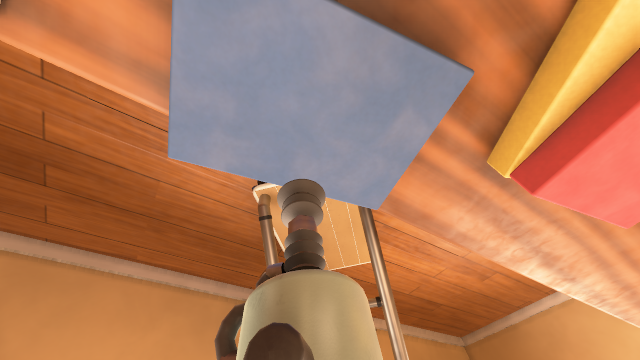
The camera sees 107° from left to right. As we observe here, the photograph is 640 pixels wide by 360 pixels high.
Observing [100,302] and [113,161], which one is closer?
[113,161]

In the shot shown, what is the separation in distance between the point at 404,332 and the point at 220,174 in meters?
2.27

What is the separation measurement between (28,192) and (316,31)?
1.70m

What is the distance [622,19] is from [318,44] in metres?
0.22

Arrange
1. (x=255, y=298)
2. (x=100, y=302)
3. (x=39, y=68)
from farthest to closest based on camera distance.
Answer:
1. (x=100, y=302)
2. (x=39, y=68)
3. (x=255, y=298)

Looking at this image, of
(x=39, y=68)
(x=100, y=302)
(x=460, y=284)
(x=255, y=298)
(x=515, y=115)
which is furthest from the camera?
(x=460, y=284)

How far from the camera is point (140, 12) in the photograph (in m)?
0.18

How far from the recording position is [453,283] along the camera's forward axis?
1.96 metres

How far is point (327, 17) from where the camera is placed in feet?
0.53

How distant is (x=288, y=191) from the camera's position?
0.383 ft

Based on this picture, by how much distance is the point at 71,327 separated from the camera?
1.19 meters

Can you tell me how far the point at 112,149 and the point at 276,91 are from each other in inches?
48.06

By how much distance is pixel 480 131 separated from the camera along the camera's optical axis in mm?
263

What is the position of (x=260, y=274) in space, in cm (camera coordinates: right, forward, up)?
(-41.7, 168.4, -66.2)

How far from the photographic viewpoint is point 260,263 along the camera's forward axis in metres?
1.61

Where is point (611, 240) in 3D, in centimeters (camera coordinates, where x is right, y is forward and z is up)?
(49.6, 40.9, -10.3)

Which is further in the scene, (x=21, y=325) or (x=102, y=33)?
(x=21, y=325)

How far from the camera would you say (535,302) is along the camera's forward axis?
89.71 inches

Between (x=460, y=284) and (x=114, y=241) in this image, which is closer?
(x=114, y=241)

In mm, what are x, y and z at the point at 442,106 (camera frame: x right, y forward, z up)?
(105, 205, 63)

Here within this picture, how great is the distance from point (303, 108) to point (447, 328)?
10.236 feet

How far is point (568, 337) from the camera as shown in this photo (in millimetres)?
2029

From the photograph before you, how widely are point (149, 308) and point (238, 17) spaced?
70.12 inches
